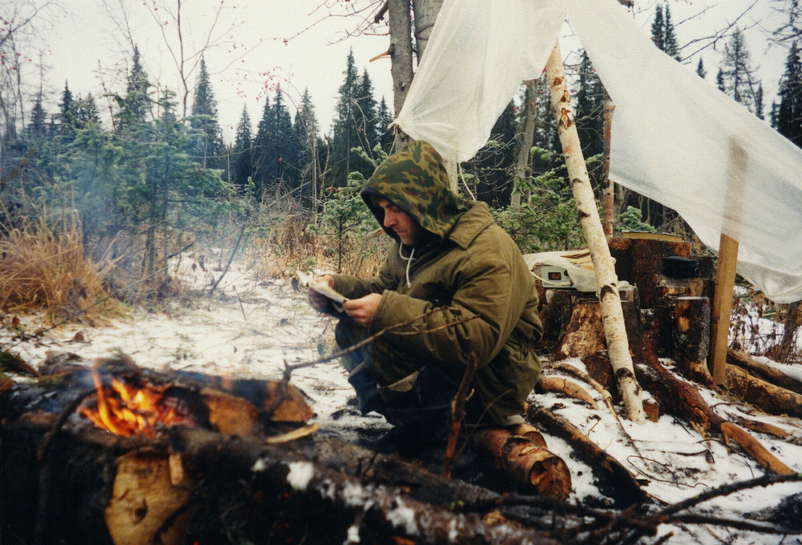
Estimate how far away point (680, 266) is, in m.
3.64
